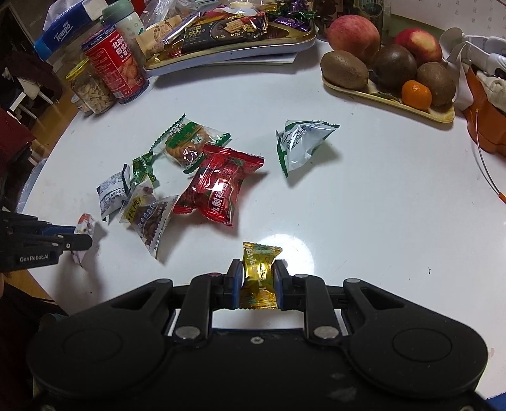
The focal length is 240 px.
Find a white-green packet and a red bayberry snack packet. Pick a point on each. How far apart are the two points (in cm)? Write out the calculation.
White-green packet: pixel (299, 140), depth ≈ 20.6 cm
Red bayberry snack packet: pixel (213, 190), depth ≈ 19.5 cm
Offset across the image ≈ 8.8 cm
Depth offset = 20.6 - 19.5 = 1.1 cm
Total distance = √(offset across the image² + depth offset²) = √(8.8² + 1.1²) = 8.9 cm
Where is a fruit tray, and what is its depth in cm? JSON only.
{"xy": [441, 113], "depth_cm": 22.1}
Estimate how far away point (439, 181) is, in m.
0.192
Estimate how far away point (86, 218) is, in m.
0.224
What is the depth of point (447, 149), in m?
0.205
